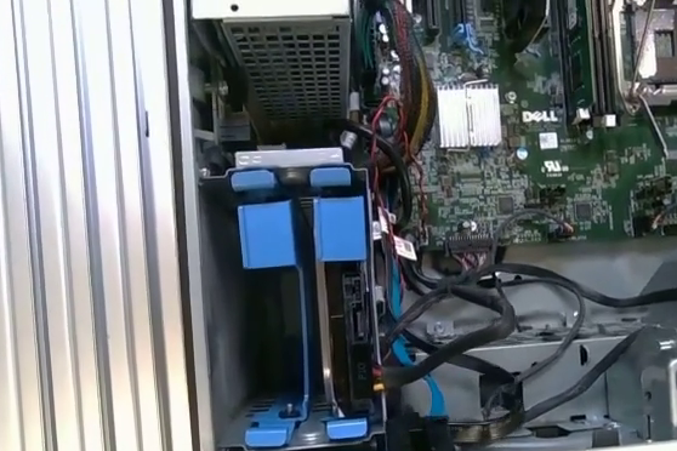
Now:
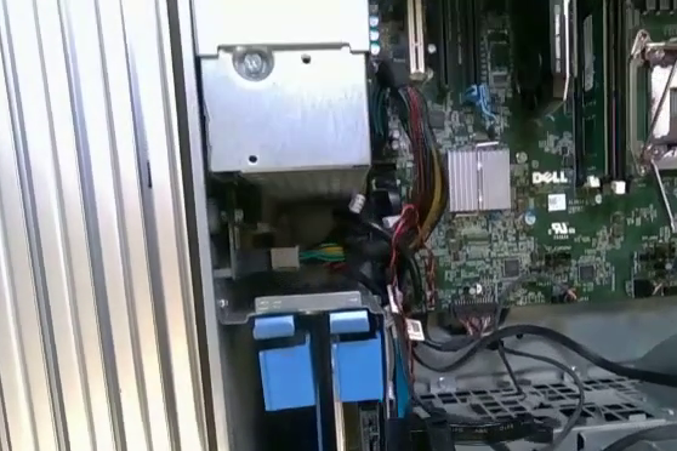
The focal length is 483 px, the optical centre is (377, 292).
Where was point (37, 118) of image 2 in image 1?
[40, 64]
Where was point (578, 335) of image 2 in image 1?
[577, 277]
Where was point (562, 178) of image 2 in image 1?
[552, 117]
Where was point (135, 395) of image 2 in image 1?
[123, 338]
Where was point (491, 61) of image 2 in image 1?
[477, 6]
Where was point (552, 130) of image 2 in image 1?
[540, 71]
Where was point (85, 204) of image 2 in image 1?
[83, 145]
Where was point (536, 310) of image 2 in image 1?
[534, 251]
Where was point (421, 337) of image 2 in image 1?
[414, 261]
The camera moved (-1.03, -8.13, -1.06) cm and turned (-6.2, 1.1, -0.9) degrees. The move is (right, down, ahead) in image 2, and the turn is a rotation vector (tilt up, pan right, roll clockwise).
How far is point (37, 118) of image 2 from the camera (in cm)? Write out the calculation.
Match in image 1: (40, 64)
Lens distortion: small
With the camera's turn undone = (40, 64) rotated by (6.2, -1.1, 0.9) degrees = (9, -13)
Disparity in y = -13 - 118 = -131 px
Pixels from centre = -13 - 292 = -305 px
Depth = (focal length · move down - pixels from centre · move ahead) / disparity = (483 · (-8.13) - (-305) · (-1.06)) / (-131) = (-3926.79 - 323.3) / (-131) = -4250.09 / (-131) = 32.4 cm
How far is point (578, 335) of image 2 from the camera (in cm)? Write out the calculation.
Match in image 1: (577, 277)
Lens distortion: small
With the camera's turn undone = (577, 277) rotated by (6.2, -1.1, 0.9) degrees = (569, 228)
Disparity in y = 228 - 335 = -107 px
Pixels from centre = 228 - 292 = -64 px
Depth = (focal length · move down - pixels from centre · move ahead) / disparity = (483 · (-8.13) - (-64) · (-1.06)) / (-107) = (-3926.79 - 67.84) / (-107) = -3994.63 / (-107) = 37.3 cm
